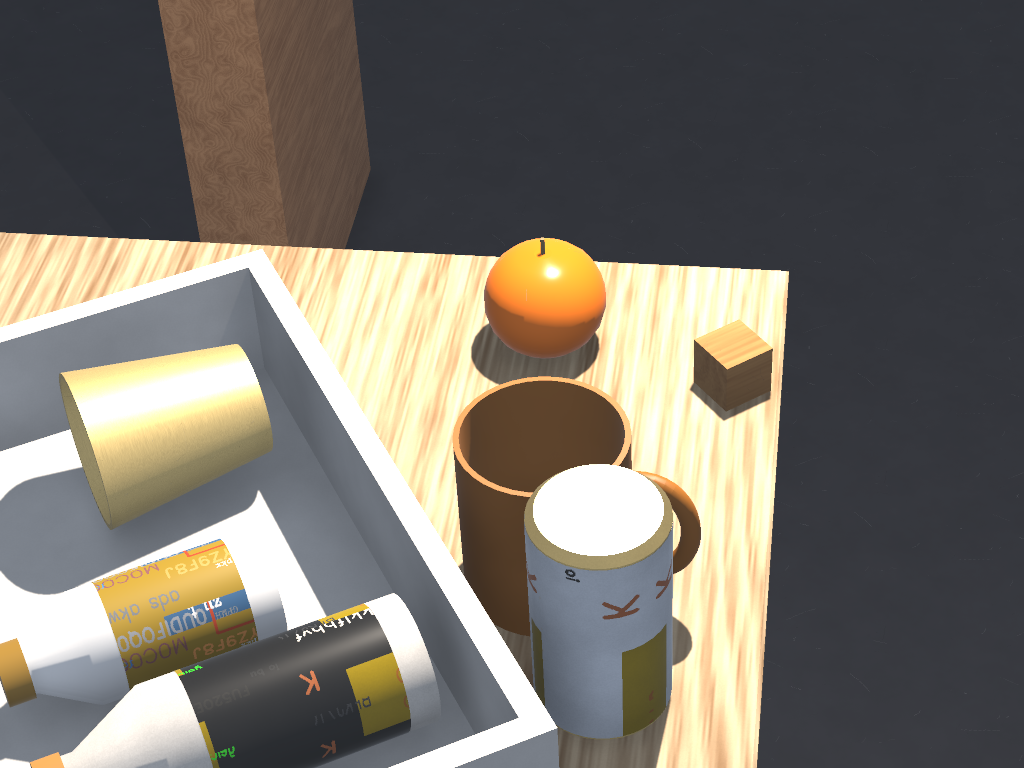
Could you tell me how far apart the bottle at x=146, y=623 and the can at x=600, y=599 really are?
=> 0.220 m.
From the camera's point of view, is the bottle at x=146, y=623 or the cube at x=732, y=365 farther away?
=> The cube.
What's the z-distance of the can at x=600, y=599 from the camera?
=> 0.928 m.
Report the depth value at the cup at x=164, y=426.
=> 1.071 m.
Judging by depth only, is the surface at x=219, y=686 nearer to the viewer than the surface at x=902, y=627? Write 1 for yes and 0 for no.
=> 1
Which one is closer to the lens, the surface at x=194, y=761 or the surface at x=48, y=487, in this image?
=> The surface at x=194, y=761.
